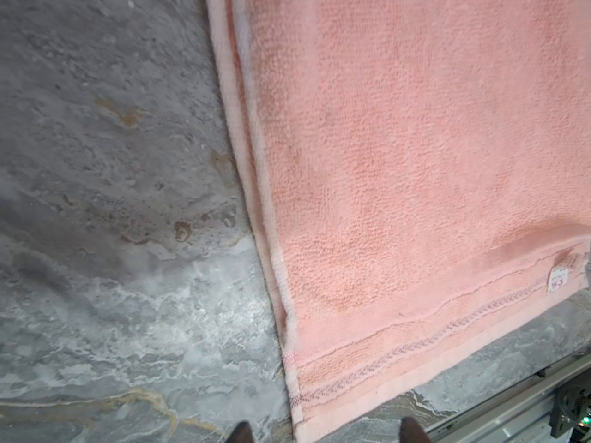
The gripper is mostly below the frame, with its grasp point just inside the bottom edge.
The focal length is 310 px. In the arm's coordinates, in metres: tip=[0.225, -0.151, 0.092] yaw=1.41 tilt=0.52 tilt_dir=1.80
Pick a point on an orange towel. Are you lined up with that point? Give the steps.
Orange towel: at (422, 98)
Going straight down, the gripper lands at: (249, 321)
Gap right in the image ≈ 0.097 m
Gap up in the image ≈ 0.108 m
Image right, in the arm's axes = (cos(yaw), sin(yaw)) = (cos(1.41), sin(1.41)) = (0.160, 0.987)
Image up, in the arm's axes = (-sin(yaw), cos(yaw)) = (-0.987, 0.160)
Move = gap right × image right + gap up × image up = 0.097 × (0.160, 0.987) + 0.108 × (-0.987, 0.160) = (-0.091, 0.113) m
Goal = tip + move = (0.225, -0.151) + (-0.091, 0.113) = (0.134, -0.038) m
Length of the move = √((-0.091)² + 0.113²) = 0.145 m
Lined up (within 0.02 m)? 0.145 ≥ 0.02, so no
